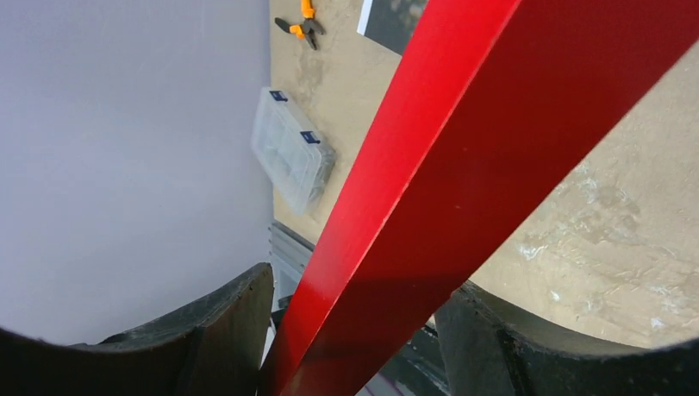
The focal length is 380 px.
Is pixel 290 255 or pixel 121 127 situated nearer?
pixel 121 127

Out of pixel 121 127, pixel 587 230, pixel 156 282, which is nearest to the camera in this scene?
pixel 587 230

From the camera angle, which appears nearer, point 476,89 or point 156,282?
point 476,89

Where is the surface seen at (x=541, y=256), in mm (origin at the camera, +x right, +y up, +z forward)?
(181, -55, 345)

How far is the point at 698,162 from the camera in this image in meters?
0.247

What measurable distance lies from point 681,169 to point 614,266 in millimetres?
88

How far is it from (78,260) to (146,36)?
386 mm

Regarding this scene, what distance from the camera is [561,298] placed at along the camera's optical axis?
1.102 ft

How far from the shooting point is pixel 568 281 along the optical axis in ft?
1.079

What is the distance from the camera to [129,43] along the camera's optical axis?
591 millimetres

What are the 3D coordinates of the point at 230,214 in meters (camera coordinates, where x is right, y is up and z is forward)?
(-0.241, -0.034, 0.765)

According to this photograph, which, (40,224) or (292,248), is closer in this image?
(40,224)

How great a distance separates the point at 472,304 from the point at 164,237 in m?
0.713

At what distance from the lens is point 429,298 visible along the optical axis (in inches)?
3.95

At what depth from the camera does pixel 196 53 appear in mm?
650

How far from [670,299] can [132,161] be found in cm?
72.2

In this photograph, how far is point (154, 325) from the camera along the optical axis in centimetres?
8.3

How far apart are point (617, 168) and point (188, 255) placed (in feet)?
2.314

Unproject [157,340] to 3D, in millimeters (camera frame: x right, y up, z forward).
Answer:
(-36, -27, 70)

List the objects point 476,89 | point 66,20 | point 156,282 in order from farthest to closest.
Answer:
point 156,282
point 66,20
point 476,89

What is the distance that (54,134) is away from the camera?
0.567 meters

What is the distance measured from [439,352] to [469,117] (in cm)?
47.1

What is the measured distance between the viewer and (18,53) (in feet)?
1.713
